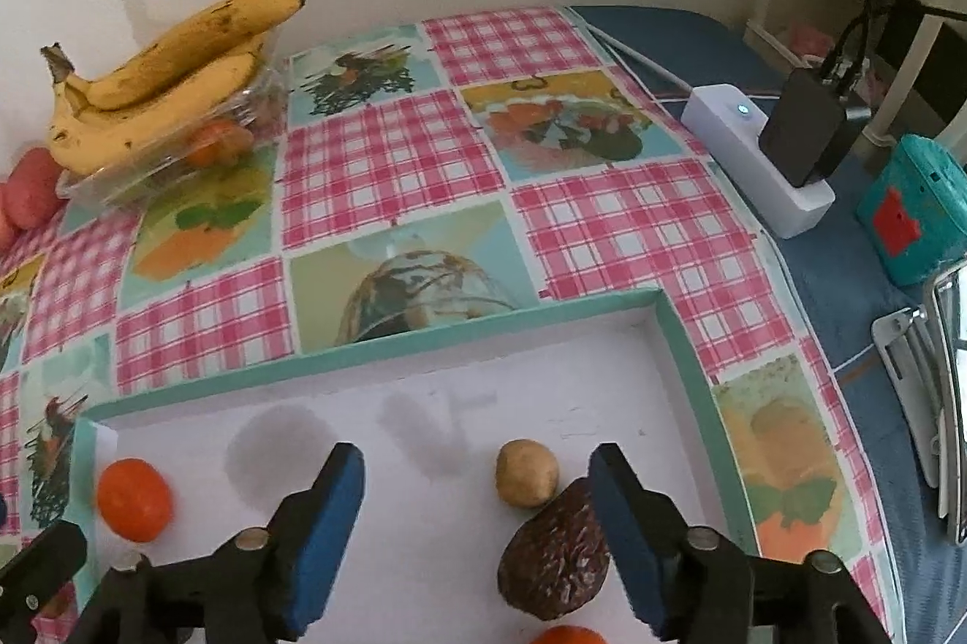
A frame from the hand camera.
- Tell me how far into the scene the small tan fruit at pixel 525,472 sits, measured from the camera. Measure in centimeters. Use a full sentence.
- The z-distance from the camera to the small tan fruit at pixel 525,472 is 15.4 cm.
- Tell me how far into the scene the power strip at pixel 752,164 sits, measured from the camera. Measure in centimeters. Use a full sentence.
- The z-distance from the camera to the power strip at pixel 752,164 is 21.8 cm.
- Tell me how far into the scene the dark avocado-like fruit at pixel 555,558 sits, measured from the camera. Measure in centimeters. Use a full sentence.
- The z-distance from the camera to the dark avocado-like fruit at pixel 555,558 is 13.2 cm.
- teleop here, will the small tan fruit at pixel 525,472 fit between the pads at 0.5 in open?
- no
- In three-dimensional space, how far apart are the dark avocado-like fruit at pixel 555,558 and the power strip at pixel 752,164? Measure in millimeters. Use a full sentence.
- From the dark avocado-like fruit at pixel 555,558 to the power strip at pixel 752,164 it is 242 mm.
